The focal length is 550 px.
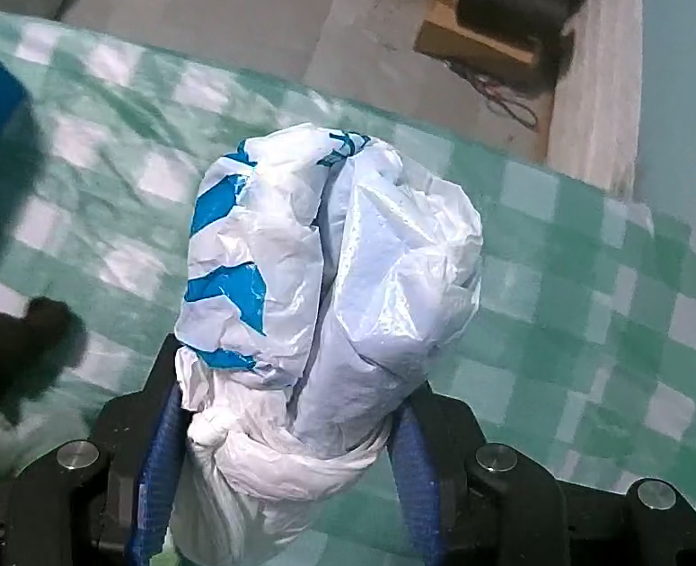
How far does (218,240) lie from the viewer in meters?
0.090

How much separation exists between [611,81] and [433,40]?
0.417 m

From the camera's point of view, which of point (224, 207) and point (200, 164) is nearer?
point (224, 207)

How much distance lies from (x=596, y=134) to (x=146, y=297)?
0.731 m

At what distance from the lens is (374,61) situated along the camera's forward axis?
107.9 cm

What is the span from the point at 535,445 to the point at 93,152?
12.42 inches

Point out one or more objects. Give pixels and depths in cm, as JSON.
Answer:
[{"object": "cloth", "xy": [580, 352], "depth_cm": 30.1}]

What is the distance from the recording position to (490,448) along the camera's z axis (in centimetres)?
8.5

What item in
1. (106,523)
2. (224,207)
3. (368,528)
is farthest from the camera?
(368,528)

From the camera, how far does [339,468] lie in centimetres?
9.6

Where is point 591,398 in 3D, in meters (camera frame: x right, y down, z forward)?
(0.142, 0.070, 0.297)

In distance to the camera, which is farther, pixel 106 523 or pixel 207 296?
pixel 207 296

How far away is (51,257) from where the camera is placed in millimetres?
300

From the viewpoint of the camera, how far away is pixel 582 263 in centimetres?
30.9

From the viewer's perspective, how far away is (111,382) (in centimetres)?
29.0

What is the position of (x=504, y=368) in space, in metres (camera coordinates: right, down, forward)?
(0.087, 0.049, 0.299)

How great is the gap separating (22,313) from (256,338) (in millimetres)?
256

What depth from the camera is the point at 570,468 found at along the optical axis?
291mm
